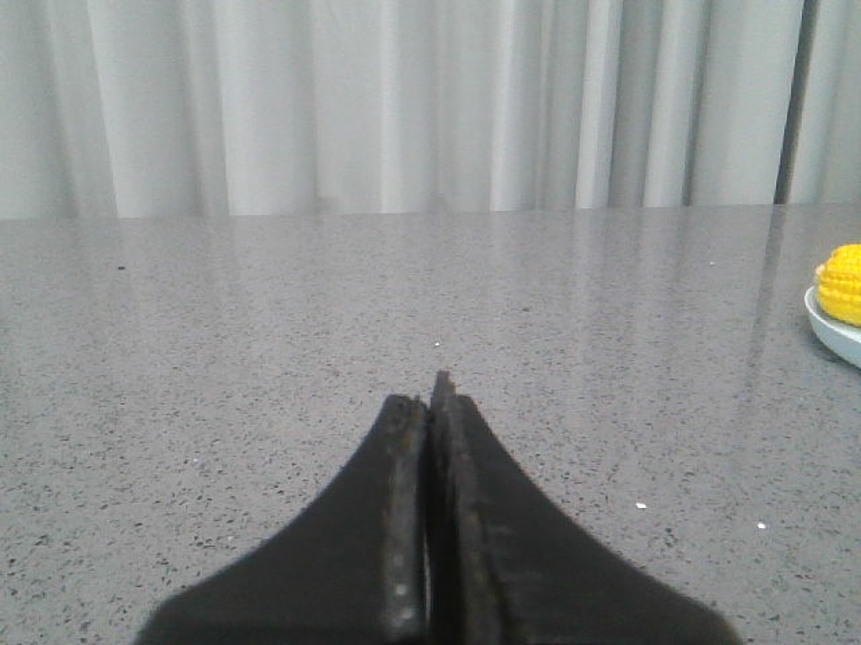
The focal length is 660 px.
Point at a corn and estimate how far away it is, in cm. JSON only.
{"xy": [838, 276], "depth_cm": 41.6}
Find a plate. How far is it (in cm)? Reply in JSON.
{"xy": [838, 336], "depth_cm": 37.7}
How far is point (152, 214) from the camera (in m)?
0.782
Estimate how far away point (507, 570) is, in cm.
6.7
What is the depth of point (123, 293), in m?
0.525
